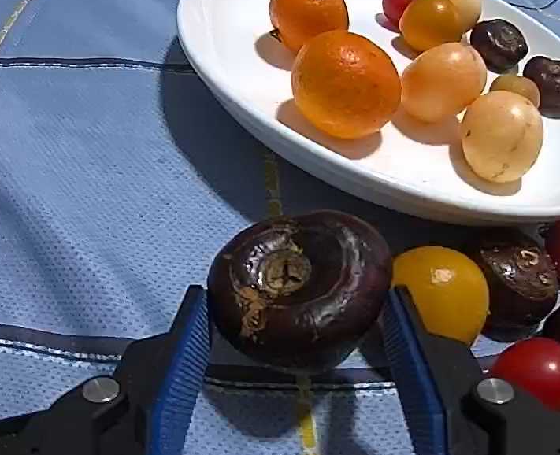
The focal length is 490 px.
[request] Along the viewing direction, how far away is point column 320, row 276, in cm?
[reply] 11.4 cm
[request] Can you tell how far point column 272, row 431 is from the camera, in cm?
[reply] 13.2 cm
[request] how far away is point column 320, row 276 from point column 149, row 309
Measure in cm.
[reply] 6.3 cm
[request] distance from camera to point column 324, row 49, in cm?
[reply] 18.1 cm
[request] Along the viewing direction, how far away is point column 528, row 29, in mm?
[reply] 290 mm
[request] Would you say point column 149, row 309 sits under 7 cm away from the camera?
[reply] nope
